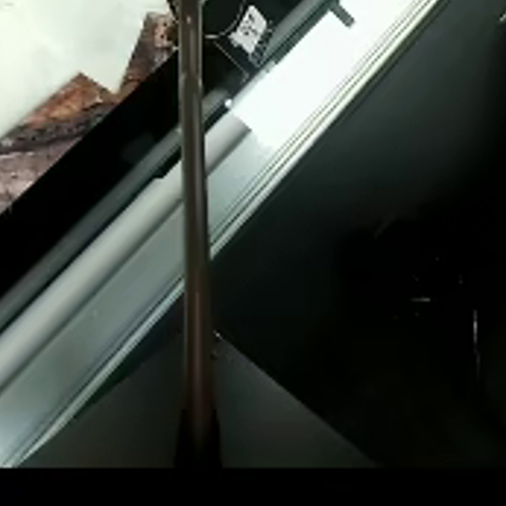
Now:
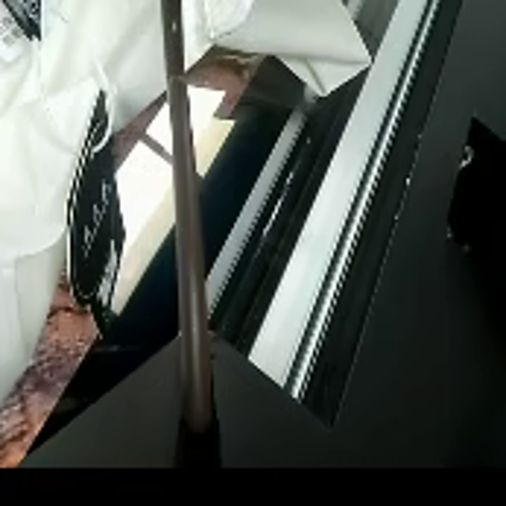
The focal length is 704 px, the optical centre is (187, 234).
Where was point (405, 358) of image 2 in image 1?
[414, 107]
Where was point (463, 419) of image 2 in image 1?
[458, 165]
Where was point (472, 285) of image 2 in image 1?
out of view
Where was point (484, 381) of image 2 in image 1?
[492, 143]
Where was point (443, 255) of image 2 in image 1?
[484, 36]
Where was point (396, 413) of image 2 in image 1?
[391, 144]
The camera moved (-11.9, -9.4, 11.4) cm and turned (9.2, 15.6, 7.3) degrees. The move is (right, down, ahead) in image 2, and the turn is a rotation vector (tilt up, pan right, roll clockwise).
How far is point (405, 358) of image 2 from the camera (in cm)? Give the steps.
In image 1: (414, 107)
Lens distortion: small
Corrected for the turn = (414, 107) rotated by (-9.2, -15.6, -7.3) degrees = (203, 211)
Parallax in x = 203 - 405 = -202 px
Pixels from centre = 203 - 187 = 16 px
Depth = (focal length * move right - pixels from centre * move ahead) / parallax = (704 * (-11.9) - 16 * 11.4) / (-202) = (-8377.6 - 182.4) / (-202) = -8560 / (-202) = 42.4 cm
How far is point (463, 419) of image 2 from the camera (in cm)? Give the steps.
In image 1: (458, 165)
Lens distortion: small
Corrected for the turn = (458, 165) rotated by (-9.2, -15.6, -7.3) degrees = (250, 260)
Parallax in x = 250 - 463 = -213 px
Pixels from centre = 250 - 187 = 63 px
Depth = (focal length * move right - pixels from centre * move ahead) / parallax = (704 * (-11.9) - 63 * 11.4) / (-213) = (-8377.6 - 718.2) / (-213) = -9095.8 / (-213) = 42.7 cm
